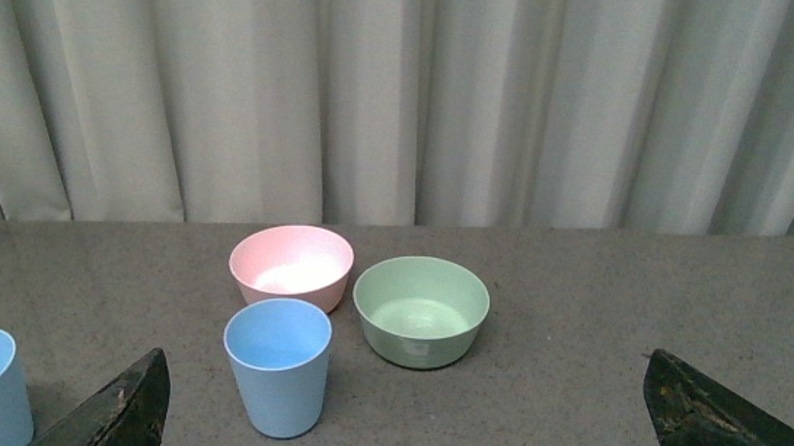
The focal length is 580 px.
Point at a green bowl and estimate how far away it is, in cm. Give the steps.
Position in the image: (423, 306)
Edges: (359, 312), (487, 312)
Apparent size = 487 − 359 = 128 px
True size ≈ 11.4 cm
Depth = focal length × true size ÷ apparent size = 580 × 11.4 ÷ 128 = 51.7 cm
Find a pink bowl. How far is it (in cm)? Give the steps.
Position in the image: (303, 263)
Edges: (229, 260), (348, 271)
Apparent size = √((348 − 229)² + (271 − 260)²) = 120 px
True size ≈ 11.8 cm
Depth = focal length × true size ÷ apparent size = 580 × 11.8 ÷ 120 = 57.0 cm
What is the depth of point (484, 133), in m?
0.664
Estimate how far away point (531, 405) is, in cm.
45.8
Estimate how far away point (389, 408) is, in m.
0.457
